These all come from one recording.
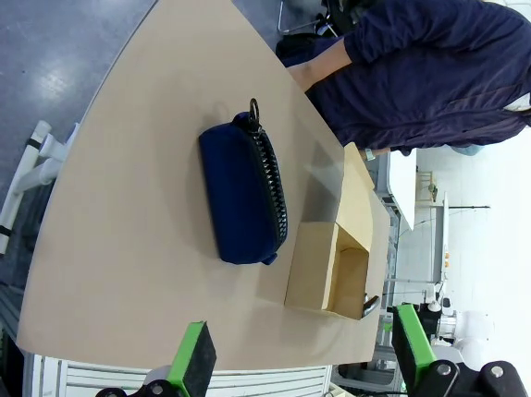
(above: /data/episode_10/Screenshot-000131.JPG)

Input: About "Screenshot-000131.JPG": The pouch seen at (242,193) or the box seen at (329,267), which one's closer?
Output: Checking the box seen at (329,267) against the pouch seen at (242,193), the one with less depth is the pouch.
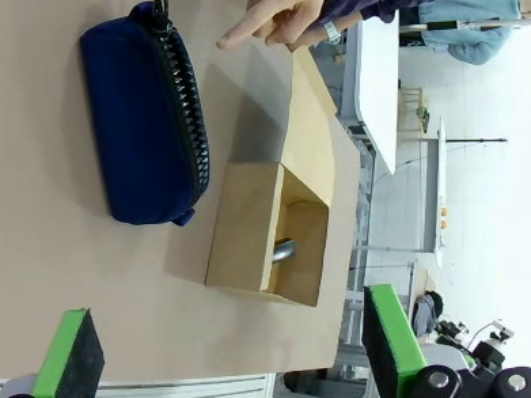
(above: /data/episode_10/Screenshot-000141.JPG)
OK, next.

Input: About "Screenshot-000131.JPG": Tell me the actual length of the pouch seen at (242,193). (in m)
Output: Along its longest axis, the pouch seen at (242,193) measures 0.205 metres.
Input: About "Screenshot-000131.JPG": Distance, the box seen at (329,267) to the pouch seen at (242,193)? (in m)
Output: As the crow flies, the box seen at (329,267) to the pouch seen at (242,193) is 0.267 metres.
